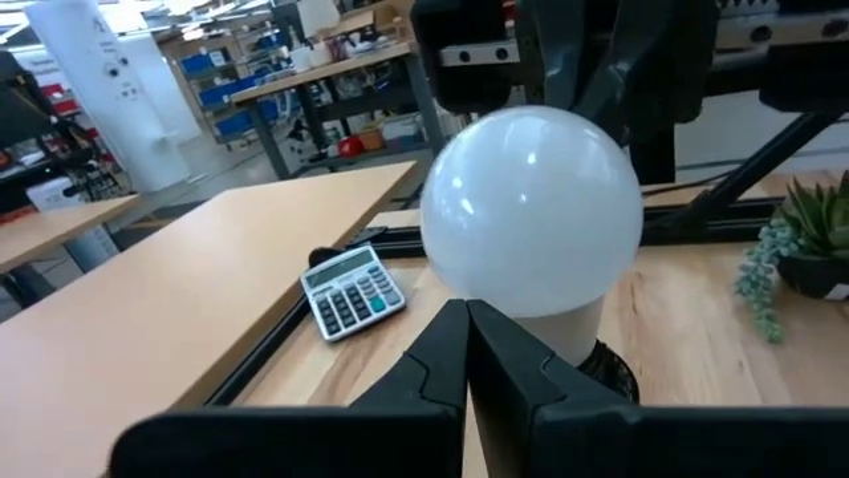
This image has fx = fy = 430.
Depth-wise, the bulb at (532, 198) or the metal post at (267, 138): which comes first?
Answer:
The bulb is closer to the camera.
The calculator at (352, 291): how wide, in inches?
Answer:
Probably around 4.7 in.
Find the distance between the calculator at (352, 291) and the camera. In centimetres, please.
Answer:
62.1 cm.
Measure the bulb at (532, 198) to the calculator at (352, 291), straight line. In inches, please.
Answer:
Close to 20.7 in.
